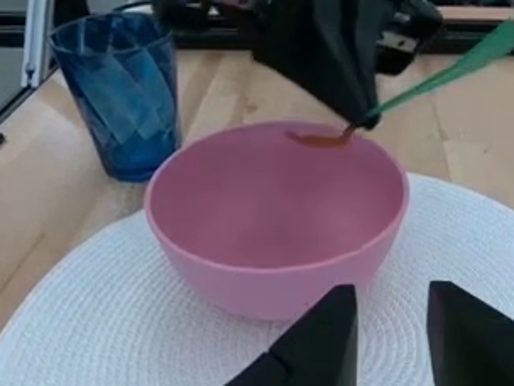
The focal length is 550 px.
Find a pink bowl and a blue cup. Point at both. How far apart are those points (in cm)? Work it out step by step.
Pink bowl: at (276, 215), depth ≈ 38.9 cm
Blue cup: at (119, 88), depth ≈ 39.6 cm
Gap across the image ≈ 14.7 cm
Depth gap = 39.6 - 38.9 = 0.7 cm
Distance = √(gap across the image² + depth gap²) = √(14.7² + 0.7²) = 14.7 cm
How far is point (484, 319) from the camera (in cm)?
8.6
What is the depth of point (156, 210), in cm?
31.4
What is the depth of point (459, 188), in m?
0.437
